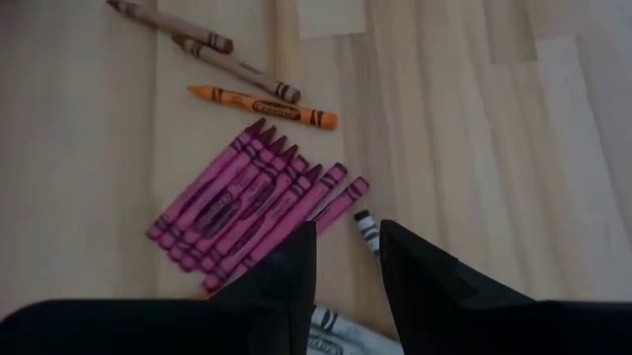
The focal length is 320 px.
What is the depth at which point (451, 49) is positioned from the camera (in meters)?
0.192

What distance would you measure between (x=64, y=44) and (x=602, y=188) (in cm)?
33.7

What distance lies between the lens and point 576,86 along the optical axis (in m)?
0.183

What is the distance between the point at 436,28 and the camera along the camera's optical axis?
7.68 inches

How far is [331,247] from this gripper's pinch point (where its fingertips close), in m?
0.070

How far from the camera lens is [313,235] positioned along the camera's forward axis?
0.316 ft

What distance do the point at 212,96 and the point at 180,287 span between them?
11.2 cm

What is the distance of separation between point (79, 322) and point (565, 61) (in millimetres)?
243

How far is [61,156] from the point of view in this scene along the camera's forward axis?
7.75 inches

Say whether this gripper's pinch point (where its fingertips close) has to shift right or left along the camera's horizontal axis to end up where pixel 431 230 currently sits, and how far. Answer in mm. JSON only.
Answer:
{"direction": "right", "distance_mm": 51}

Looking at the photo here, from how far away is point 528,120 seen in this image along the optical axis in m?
0.181

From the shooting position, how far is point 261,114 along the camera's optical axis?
19.3 cm

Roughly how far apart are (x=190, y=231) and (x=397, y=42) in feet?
0.538

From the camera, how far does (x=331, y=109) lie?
0.190m

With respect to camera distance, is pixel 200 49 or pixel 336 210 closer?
pixel 336 210

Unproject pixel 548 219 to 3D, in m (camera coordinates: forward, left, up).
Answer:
(0.171, -0.124, -0.022)

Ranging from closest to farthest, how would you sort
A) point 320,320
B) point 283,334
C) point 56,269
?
point 283,334, point 320,320, point 56,269

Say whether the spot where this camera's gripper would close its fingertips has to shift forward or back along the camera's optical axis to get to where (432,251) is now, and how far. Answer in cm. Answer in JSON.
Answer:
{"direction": "back", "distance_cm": 2.6}

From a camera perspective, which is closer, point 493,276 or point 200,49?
point 493,276

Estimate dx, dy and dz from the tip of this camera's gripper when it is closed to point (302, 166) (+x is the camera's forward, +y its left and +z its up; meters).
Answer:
(0.070, 0.019, 0.026)

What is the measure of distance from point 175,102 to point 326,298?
0.147m

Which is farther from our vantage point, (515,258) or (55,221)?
(55,221)

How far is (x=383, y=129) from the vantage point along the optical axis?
186mm

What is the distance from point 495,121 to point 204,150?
0.169 m

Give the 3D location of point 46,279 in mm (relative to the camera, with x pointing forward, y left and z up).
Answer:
(184, 156, -58)

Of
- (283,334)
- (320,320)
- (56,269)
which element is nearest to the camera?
(283,334)

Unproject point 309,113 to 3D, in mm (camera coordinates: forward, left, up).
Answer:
(183, 5, 37)
